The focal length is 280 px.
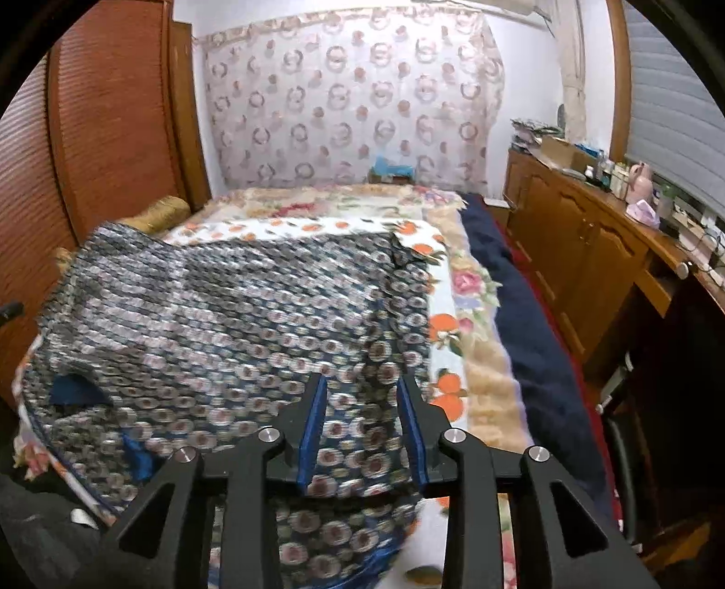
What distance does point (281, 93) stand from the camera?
1.666m

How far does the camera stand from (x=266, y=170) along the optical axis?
2.037m

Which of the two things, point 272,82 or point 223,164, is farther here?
point 223,164

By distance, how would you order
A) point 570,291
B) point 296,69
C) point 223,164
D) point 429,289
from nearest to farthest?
point 429,289 → point 570,291 → point 296,69 → point 223,164

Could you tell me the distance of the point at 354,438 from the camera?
0.715 ft

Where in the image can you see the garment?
(226, 319)

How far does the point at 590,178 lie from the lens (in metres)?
1.131

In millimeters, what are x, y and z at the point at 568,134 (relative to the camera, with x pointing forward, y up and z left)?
(1303, 1047, -1296)

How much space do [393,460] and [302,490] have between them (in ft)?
0.543

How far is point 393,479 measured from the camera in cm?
19.0

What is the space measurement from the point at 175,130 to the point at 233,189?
1140mm

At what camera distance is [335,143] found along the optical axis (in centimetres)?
188.2

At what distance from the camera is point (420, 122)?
5.680ft

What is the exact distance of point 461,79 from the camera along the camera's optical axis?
148.1 cm

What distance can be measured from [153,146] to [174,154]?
0.152 meters

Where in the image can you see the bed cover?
[455, 328]

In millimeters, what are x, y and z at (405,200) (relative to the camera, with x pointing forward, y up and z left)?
(1285, 431, -196)

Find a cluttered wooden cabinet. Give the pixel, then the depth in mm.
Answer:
(570, 236), 1148 mm

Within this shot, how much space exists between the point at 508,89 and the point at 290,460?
89.89 inches
